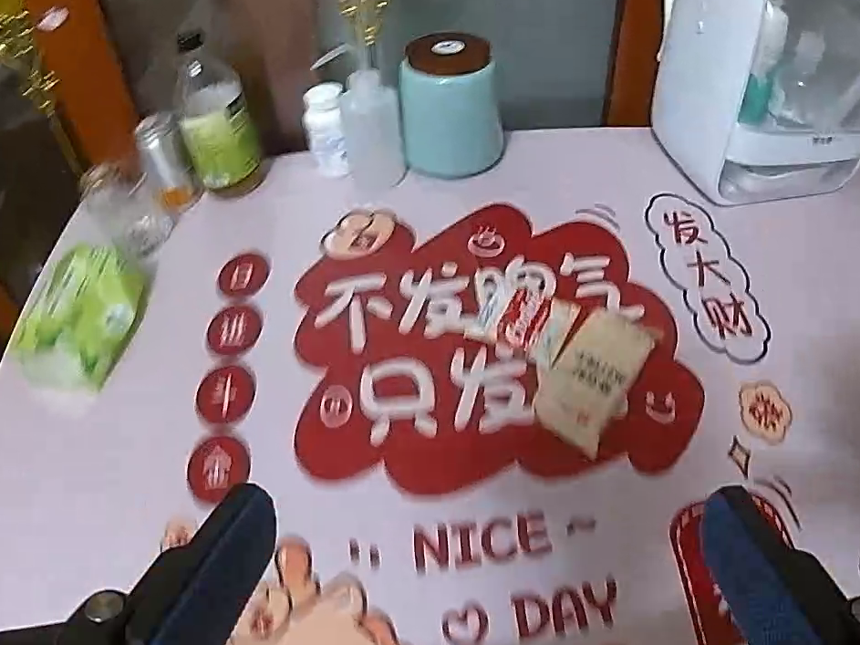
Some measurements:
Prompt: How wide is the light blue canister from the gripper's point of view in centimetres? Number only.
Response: 10.0

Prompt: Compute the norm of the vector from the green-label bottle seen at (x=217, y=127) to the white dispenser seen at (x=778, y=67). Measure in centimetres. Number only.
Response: 57.5

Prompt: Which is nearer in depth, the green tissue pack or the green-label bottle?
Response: green tissue pack

